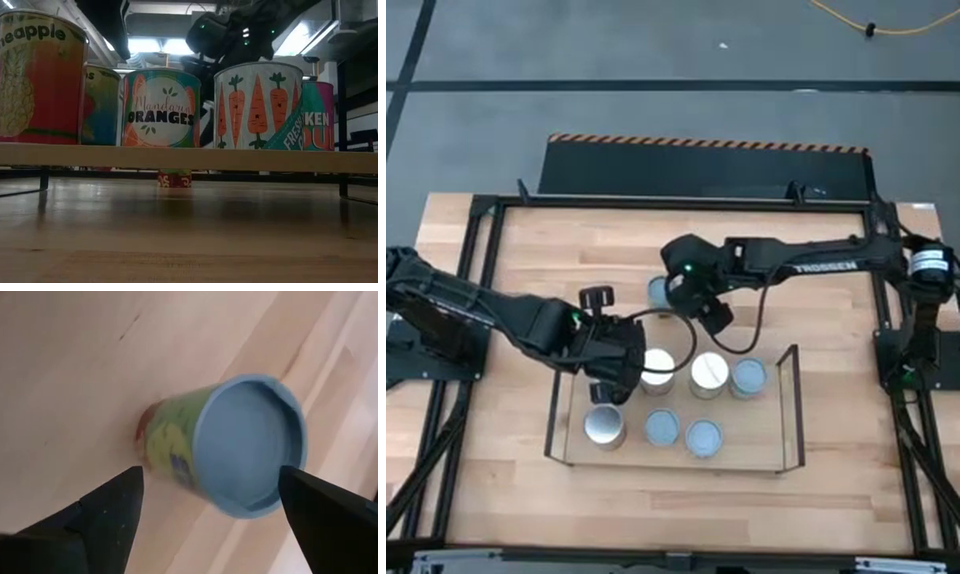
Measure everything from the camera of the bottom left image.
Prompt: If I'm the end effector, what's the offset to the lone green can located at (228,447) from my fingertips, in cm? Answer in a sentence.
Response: The fingertips will meet the lone green can located at (228,447) after a gripper-frame move of 0.8 centimeters to the right, 1.0 centimeters up and 1.5 centimeters forward.

